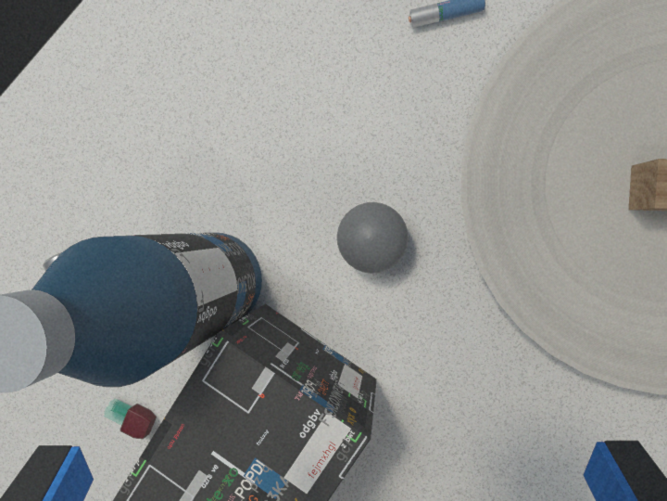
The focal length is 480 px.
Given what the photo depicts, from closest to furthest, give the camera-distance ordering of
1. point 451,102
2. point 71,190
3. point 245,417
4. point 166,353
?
point 166,353
point 245,417
point 451,102
point 71,190

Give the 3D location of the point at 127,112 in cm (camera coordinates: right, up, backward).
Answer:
(-14.0, 9.4, -32.4)

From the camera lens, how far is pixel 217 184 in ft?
1.04

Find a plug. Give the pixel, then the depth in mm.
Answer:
(131, 418), 322 mm

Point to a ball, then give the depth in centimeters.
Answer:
(372, 237), 26.5 centimeters

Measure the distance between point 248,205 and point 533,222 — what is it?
0.18 meters

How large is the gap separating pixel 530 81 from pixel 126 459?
1.196 feet

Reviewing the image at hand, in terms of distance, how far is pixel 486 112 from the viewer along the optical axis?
279 mm

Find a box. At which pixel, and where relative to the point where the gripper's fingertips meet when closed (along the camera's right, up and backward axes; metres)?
[258, 420], offset (-0.037, -0.036, -0.125)

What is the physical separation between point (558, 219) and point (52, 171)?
1.109ft

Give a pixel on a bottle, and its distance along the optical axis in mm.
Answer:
(125, 307), 176 mm

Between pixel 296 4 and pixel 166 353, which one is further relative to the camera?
pixel 296 4

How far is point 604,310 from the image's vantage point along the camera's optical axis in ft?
0.93

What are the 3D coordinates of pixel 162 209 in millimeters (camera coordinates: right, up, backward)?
(-116, 28, -324)

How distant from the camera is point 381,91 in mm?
302

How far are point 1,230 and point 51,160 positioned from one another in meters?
0.06

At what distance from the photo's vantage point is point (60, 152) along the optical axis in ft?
1.09

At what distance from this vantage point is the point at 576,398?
0.30 m

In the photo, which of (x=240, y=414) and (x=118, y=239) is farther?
(x=240, y=414)

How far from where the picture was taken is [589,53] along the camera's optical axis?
0.28m

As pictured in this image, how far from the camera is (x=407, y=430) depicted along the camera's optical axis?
31.1 cm

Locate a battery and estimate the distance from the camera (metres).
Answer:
(444, 11), 0.286 metres
